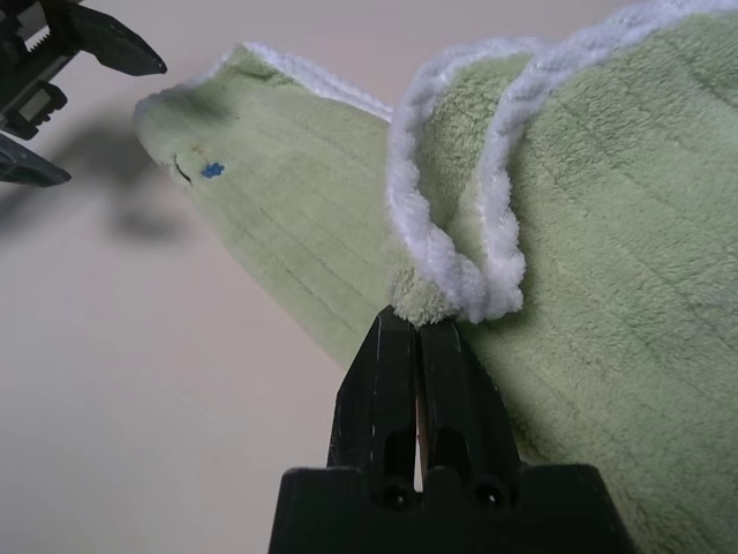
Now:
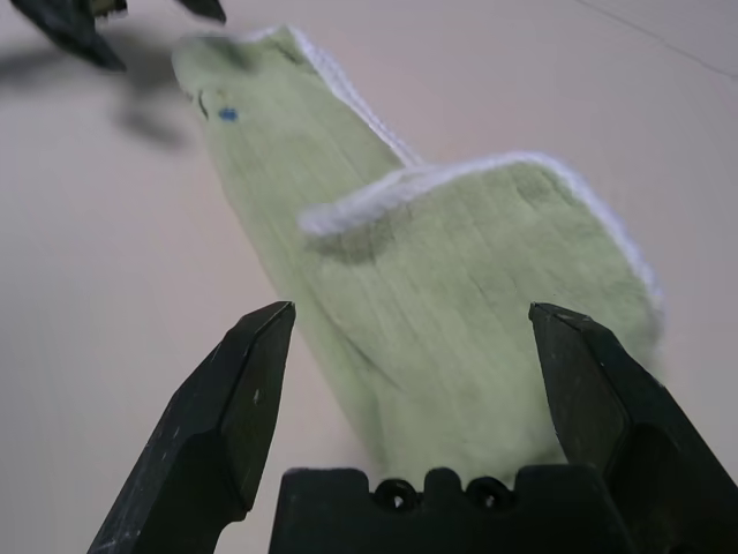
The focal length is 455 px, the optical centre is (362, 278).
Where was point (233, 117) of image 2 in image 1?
[218, 170]
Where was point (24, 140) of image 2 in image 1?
[29, 286]
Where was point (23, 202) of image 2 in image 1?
[43, 356]
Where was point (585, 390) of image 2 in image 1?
on the gripper
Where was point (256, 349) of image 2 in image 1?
on the gripper
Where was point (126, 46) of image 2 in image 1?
[96, 144]
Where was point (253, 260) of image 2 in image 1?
[294, 332]
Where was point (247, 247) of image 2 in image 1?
[282, 318]
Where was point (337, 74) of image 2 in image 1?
[312, 70]
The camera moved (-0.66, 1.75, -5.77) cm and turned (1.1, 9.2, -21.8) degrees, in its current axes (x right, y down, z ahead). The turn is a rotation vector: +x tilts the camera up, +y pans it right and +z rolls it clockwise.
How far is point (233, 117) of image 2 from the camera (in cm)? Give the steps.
In image 1: (218, 170)
Lens distortion: small
Corrected for the turn = (218, 170) rotated by (-1.1, -9.2, 21.8) degrees = (189, 111)
Shift in x = 189 - 233 = -44 px
Pixels from centre = 189 - 362 = -173 px
Depth = (focal length · move right - pixels from centre · move ahead) / shift = (455 · (-0.66) - (-173) · (-5.77)) / (-44) = (-300.3 - 998.21) / (-44) = -1298.51 / (-44) = 29.5 cm
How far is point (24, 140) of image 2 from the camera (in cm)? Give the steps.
In image 1: (29, 286)
Lens distortion: small
Corrected for the turn = (29, 286) rotated by (-1.1, -9.2, 21.8) degrees = (-73, 139)
Shift in x = -73 - 24 = -97 px
Pixels from centre = -73 - 362 = -435 px
Depth = (focal length · move right - pixels from centre · move ahead) / shift = (455 · (-0.66) - (-435) · (-5.77)) / (-97) = (-300.3 - 2509.95) / (-97) = -2810.25 / (-97) = 29.0 cm
